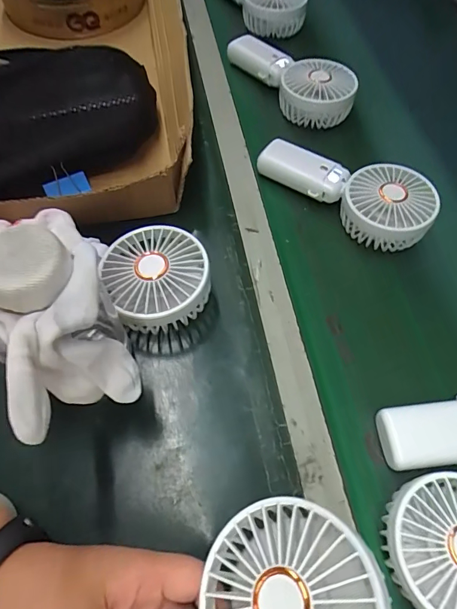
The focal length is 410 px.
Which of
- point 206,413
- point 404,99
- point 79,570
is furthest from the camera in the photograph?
point 404,99

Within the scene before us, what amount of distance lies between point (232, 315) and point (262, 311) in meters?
0.03

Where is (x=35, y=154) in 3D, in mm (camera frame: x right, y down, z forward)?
(-176, -137, 376)

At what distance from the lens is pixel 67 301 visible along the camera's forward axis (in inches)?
8.19

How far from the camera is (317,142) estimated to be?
0.50 meters

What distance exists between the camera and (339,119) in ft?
1.60

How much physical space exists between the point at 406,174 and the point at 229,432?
302mm

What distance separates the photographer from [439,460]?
0.986ft

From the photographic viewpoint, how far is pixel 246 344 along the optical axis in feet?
1.12

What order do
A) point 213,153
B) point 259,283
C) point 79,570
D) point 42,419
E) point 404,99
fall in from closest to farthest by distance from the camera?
point 42,419 → point 79,570 → point 259,283 → point 213,153 → point 404,99

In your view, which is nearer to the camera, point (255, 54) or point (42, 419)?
point (42, 419)

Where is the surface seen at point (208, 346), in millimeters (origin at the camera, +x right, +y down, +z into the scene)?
(-17, 35, 346)

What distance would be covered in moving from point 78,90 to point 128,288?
0.748 ft

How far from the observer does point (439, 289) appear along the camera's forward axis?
1.335ft

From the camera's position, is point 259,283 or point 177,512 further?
point 259,283

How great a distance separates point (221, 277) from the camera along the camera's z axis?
37.9cm

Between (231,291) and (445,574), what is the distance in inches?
9.84

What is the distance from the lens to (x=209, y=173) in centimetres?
46.9

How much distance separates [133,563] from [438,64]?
0.67 metres

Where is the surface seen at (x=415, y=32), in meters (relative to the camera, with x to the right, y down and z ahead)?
(0.257, -0.373, 0.565)

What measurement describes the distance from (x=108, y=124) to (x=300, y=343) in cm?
28.7

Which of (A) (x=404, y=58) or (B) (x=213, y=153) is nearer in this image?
(B) (x=213, y=153)

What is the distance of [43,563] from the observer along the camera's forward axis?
0.22 metres
